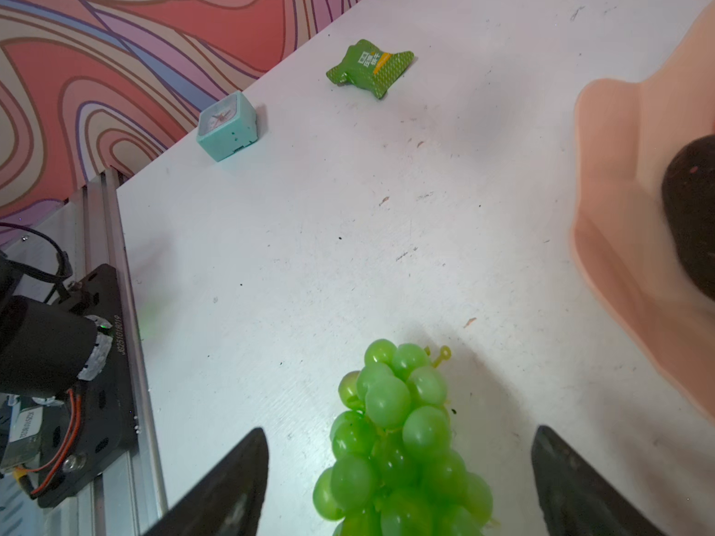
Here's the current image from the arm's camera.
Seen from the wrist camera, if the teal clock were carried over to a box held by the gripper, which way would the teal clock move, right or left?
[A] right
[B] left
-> [A]
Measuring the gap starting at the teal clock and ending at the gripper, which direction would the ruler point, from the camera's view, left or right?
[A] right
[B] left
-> [A]
